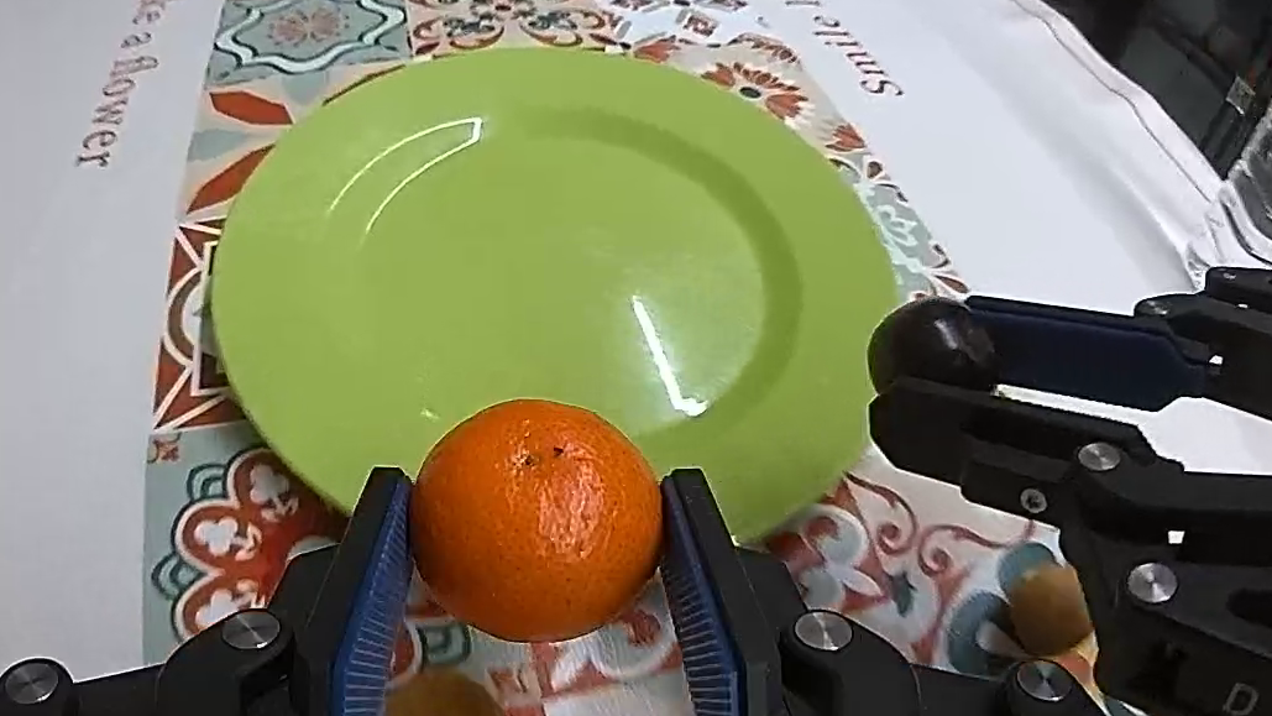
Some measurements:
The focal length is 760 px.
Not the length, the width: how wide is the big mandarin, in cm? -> around 3.7 centimetres
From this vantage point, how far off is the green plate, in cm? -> around 25.9 centimetres
